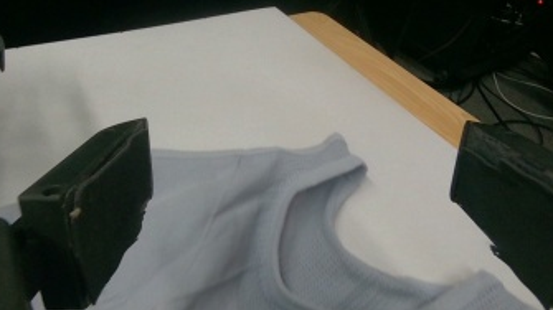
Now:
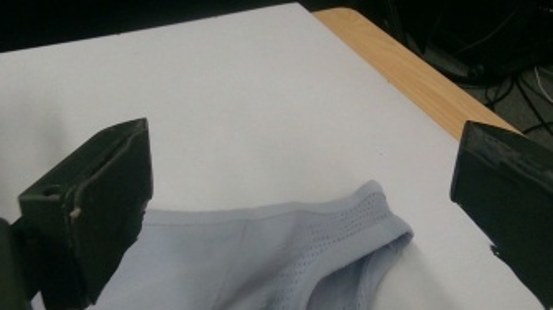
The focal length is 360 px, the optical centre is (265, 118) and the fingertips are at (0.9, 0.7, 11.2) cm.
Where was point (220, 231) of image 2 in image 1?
[221, 162]
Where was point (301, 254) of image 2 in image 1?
[282, 178]
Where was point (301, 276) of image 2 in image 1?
[282, 191]
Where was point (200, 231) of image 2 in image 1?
[206, 162]
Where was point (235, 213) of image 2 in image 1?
[229, 152]
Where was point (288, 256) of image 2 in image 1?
[272, 179]
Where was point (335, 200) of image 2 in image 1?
[308, 147]
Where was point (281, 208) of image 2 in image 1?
[266, 149]
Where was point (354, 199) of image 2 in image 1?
[322, 145]
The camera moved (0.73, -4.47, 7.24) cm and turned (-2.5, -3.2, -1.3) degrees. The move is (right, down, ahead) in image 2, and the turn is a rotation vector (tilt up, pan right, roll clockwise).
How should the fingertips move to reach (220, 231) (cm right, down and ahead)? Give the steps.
In image 1: (221, 162)
Lens distortion: small
With the camera's turn undone = (221, 162) rotated by (2.5, 3.2, 1.3) degrees = (241, 145)
Disparity in y = 145 - 231 = -86 px
Pixels from centre = 145 - 118 = 27 px
Depth = (focal length × move down - pixels from centre × move ahead) / disparity = (360 × (-4.47) - 27 × 7.24) / (-86) = (-1609.2 - 195.48) / (-86) = -1804.68 / (-86) = 21.0 cm
Right of the camera = (x - centre x) × depth / focal length = (220 - 265) × 21.0 / 360 = -2.6 cm
Down from the camera = (y - centre y) × depth / focal length = (231 - 118) × 21.0 / 360 = 6.6 cm
Offset = (right, down, depth) - fingertips = (-2.6, 6.6, 21.0) - (0.9, 0.7, 11.2) = (-3.5, 5.9, 9.8) cm
Between the fingers? no
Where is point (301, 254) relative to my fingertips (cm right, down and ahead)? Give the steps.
In image 1: (282, 178)
Lens distortion: small
With the camera's turn undone = (282, 178) rotated by (2.5, 3.2, 1.3) degrees = (301, 163)
Disparity in y = 163 - 254 = -91 px
Pixels from centre = 163 - 118 = 45 px
Depth = (focal length × move down - pixels from centre × move ahead) / disparity = (360 × (-4.47) - 45 × 7.24) / (-91) = (-1609.2 - 325.8) / (-91) = -1935 / (-91) = 21.3 cm
Right of the camera = (x - centre x) × depth / focal length = (301 - 265) × 21.3 / 360 = 2.1 cm
Down from the camera = (y - centre y) × depth / focal length = (254 - 118) × 21.3 / 360 = 8.0 cm
Offset = (right, down, depth) - fingertips = (2.1, 8.0, 21.3) - (0.9, 0.7, 11.2) = (1.2, 7.3, 10.1) cm
Between the fingers? no
